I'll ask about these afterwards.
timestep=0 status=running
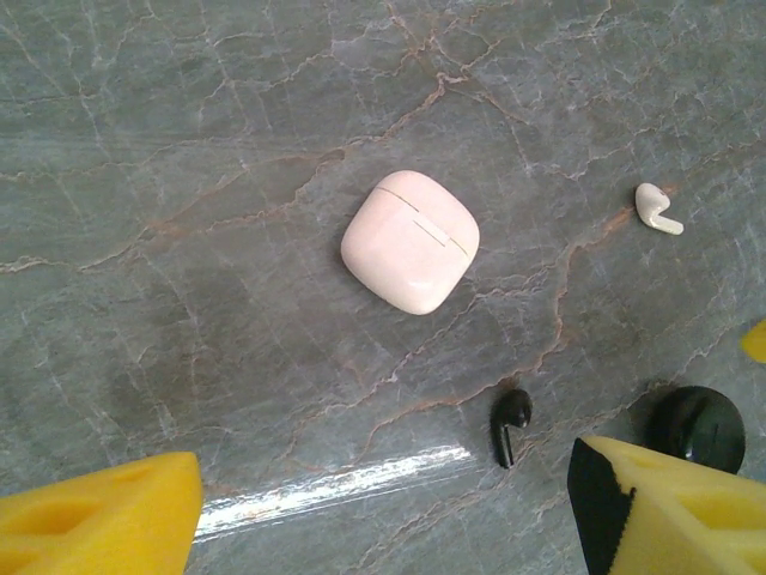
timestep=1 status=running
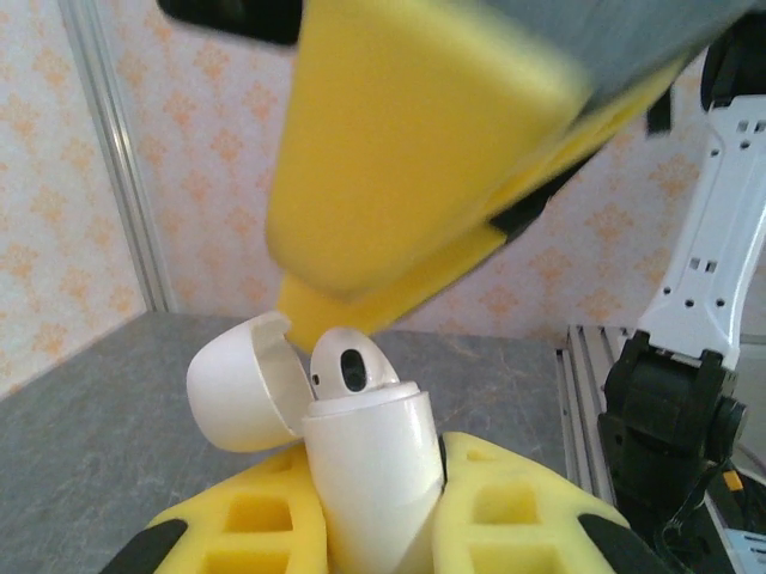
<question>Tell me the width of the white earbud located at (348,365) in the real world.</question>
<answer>0.5 in or so.</answer>
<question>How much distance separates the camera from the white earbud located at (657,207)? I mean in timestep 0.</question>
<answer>Somewhere near 8.6 in.</answer>
